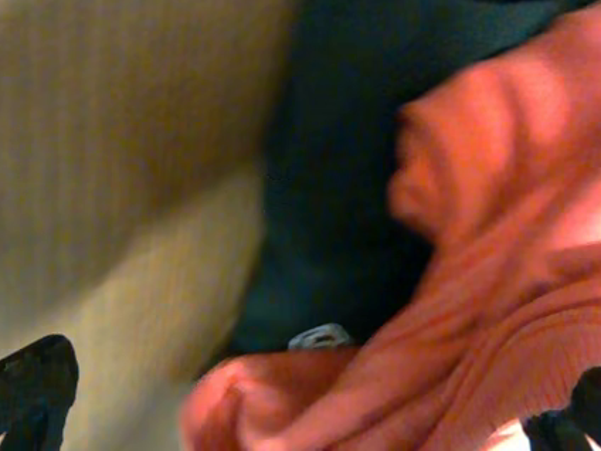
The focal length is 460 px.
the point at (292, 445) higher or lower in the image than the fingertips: lower
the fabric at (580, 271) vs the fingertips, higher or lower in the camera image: higher
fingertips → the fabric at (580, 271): 6.5 centimetres
